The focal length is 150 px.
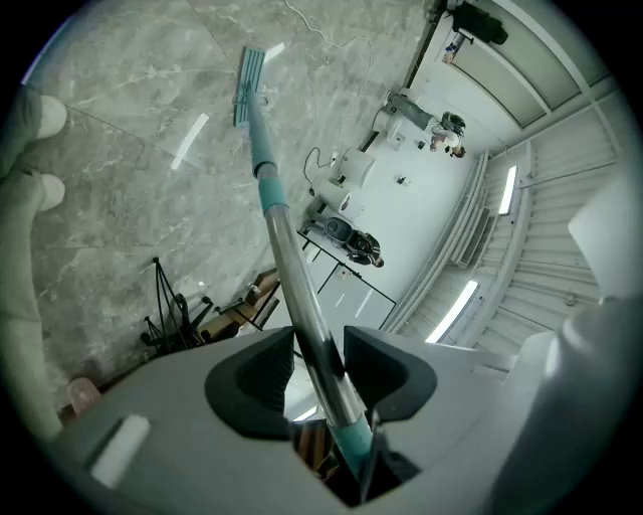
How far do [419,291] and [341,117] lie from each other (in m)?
3.014

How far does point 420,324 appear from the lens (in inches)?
95.20

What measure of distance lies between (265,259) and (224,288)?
0.726m

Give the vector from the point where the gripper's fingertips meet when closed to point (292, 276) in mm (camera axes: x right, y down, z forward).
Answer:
(-29, -39, 3)

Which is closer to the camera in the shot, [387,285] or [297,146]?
[297,146]

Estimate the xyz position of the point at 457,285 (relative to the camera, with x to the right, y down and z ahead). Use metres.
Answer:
(2.437, 0.511, 2.141)

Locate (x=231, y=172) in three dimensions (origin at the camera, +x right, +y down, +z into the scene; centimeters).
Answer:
(-47.8, -45.1, 68.3)

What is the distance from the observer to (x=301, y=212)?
2.176 m

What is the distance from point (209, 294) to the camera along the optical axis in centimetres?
118.6

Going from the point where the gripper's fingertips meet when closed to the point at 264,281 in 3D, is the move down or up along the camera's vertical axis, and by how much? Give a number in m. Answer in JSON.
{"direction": "down", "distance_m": 0.322}

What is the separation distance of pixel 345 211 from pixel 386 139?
175.1cm

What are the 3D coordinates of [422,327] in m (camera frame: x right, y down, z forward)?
(1.869, 1.306, 2.339)

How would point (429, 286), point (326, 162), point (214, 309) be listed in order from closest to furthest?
point (214, 309) → point (326, 162) → point (429, 286)

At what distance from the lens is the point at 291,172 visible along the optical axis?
1.218 m

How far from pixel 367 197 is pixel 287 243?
3161mm

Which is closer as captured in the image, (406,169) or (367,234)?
(367,234)

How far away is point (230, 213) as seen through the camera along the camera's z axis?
2.906ft

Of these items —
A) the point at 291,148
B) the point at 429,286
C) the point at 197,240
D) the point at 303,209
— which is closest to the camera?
the point at 197,240

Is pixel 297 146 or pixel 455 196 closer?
pixel 297 146

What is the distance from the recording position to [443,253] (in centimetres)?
250.6

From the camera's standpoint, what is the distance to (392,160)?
276.3 centimetres

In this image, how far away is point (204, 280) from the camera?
3.319 ft

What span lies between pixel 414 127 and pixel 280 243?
4585mm

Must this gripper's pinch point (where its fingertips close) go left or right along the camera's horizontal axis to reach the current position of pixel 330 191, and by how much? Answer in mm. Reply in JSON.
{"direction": "right", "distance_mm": 136}

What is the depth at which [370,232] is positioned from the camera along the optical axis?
2.929 m

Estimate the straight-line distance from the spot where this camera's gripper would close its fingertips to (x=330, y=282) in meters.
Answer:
1.650

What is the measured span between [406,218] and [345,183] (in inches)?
57.14
